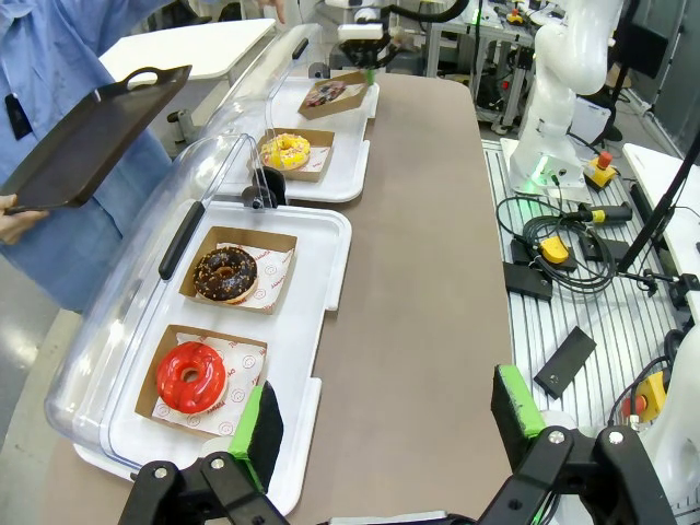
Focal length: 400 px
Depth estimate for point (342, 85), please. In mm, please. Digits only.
785
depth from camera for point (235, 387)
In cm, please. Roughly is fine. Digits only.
46
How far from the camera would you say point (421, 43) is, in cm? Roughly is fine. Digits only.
255
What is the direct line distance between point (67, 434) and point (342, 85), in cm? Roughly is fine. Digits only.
78
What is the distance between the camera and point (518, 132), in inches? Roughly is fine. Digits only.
95
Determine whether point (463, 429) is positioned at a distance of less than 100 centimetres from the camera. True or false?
True
